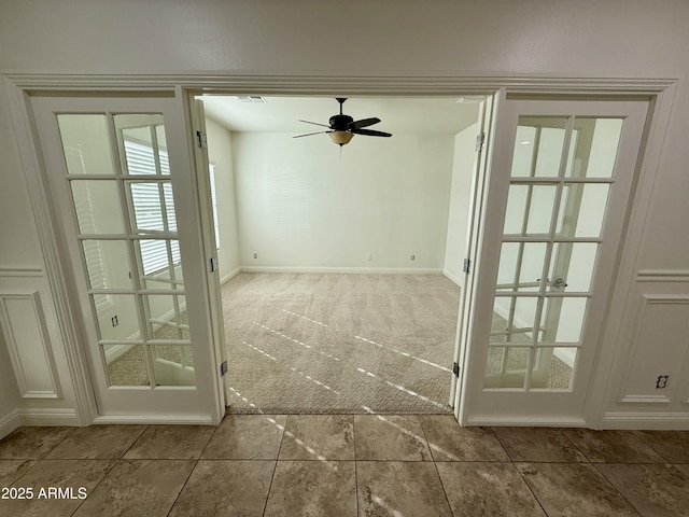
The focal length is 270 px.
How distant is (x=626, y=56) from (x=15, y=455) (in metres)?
4.15

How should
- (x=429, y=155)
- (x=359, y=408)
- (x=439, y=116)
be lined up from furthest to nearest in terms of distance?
(x=429, y=155) > (x=439, y=116) > (x=359, y=408)

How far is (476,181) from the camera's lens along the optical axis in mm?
1678

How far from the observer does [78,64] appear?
4.63 feet

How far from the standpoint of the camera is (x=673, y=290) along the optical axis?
1646 mm

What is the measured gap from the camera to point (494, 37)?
55.4 inches

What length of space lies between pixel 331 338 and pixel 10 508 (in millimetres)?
2302

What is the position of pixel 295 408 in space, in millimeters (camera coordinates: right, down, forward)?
(-367, 1127, 2006)

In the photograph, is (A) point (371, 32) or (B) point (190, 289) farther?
(B) point (190, 289)

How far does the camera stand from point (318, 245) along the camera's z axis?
18.5 feet

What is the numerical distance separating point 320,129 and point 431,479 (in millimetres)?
4911

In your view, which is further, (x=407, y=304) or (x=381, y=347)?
(x=407, y=304)

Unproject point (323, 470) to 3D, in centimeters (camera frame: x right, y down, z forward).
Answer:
(-12, 122, 154)

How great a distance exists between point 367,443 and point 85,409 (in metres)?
1.93

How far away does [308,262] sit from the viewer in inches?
225

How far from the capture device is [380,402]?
208 cm

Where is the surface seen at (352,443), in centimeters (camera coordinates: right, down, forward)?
(5, 118, 171)

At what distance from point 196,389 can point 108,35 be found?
2116 mm

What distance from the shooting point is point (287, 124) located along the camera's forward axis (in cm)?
461

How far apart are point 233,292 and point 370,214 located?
301 centimetres

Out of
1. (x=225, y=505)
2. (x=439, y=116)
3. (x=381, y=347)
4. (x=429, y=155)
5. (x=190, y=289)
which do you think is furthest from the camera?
(x=429, y=155)

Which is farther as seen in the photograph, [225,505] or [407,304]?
[407,304]

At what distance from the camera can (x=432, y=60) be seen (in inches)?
56.7
